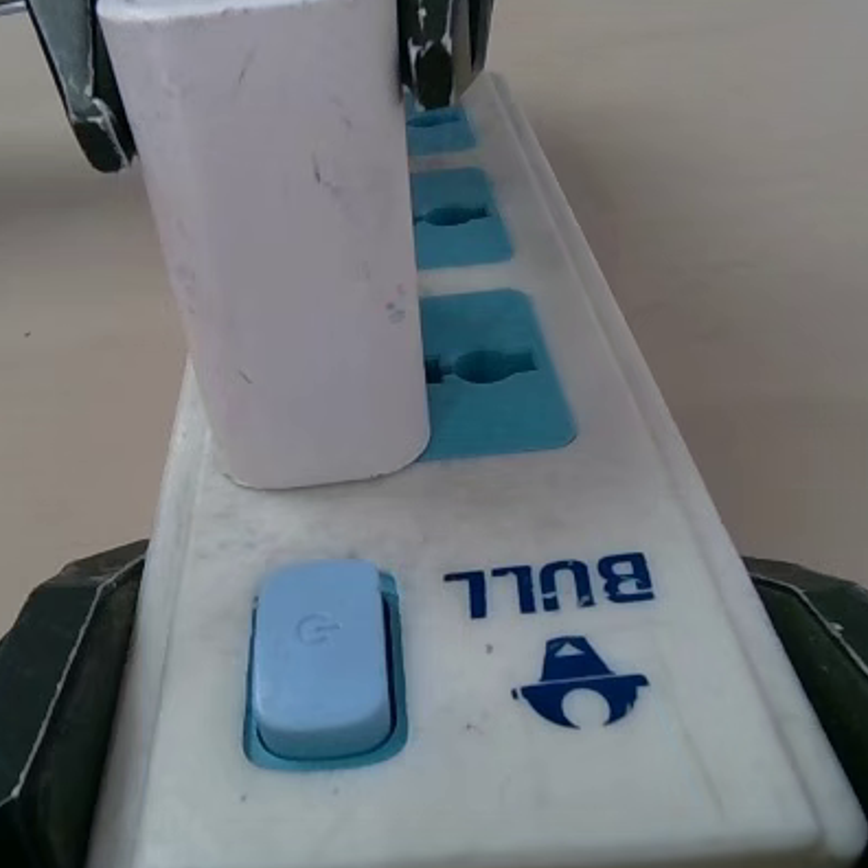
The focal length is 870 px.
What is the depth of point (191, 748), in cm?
6.7
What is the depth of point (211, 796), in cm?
6.4
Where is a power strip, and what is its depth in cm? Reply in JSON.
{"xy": [684, 794], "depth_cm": 6.2}
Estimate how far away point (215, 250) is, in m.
0.073
